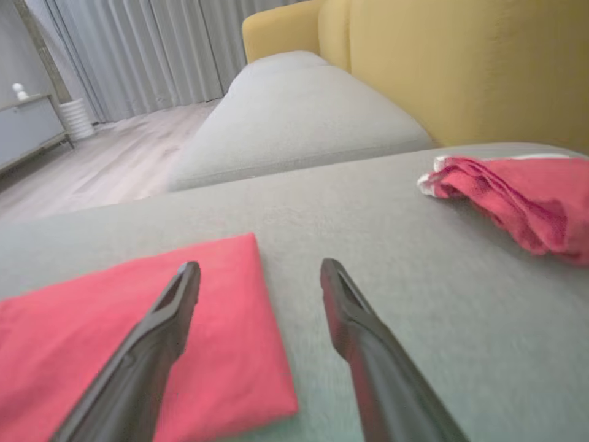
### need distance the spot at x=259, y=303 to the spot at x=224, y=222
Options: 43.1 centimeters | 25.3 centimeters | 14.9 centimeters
14.9 centimeters

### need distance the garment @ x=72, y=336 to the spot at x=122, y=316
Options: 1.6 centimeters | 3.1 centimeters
3.1 centimeters

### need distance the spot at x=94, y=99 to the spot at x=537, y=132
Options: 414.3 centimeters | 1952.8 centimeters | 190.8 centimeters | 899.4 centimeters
414.3 centimeters

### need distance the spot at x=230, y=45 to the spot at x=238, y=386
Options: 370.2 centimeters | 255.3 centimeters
370.2 centimeters

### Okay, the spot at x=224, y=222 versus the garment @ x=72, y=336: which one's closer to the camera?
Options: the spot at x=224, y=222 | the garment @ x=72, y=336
the garment @ x=72, y=336

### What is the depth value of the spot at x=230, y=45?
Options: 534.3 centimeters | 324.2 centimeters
324.2 centimeters

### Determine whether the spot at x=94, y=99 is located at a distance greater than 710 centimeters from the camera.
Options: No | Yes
No

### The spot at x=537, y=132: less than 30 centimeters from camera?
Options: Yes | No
No

